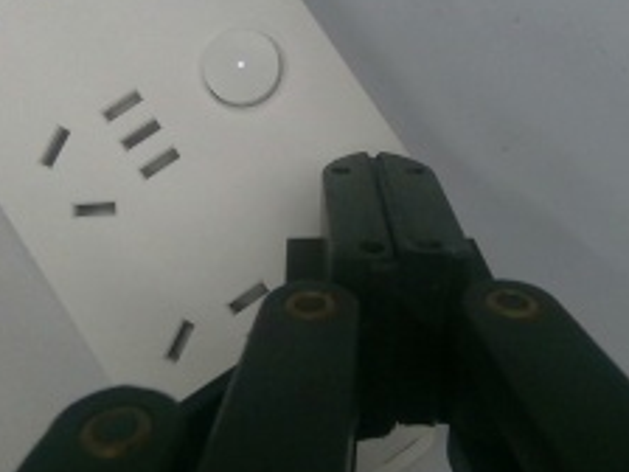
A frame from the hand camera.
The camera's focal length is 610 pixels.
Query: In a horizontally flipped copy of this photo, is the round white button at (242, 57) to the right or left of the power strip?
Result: Left.
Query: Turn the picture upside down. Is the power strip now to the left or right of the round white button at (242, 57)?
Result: Right.
